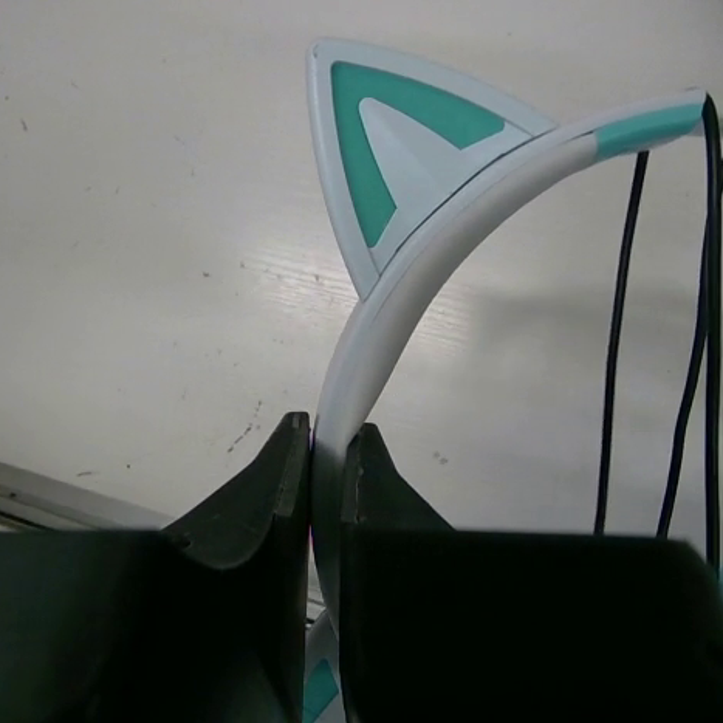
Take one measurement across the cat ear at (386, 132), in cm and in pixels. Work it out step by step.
Actual size ≈ 4.1 cm
Edge pixels: (311, 48), (447, 199)
Size in pixels = √((447 − 311)² + (199 − 48)²) = 203 px
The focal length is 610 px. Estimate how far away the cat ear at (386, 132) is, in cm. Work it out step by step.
Depth = focal length × actual size ÷ size in pixels = 610 × 4.1 ÷ 203 = 12.3 cm
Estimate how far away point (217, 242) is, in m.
0.395
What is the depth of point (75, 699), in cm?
2.9
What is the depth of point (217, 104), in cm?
39.7
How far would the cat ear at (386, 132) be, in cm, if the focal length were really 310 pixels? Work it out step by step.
Depth = focal length × actual size ÷ size in pixels = 310 × 4.1 ÷ 203 = 6.3 cm
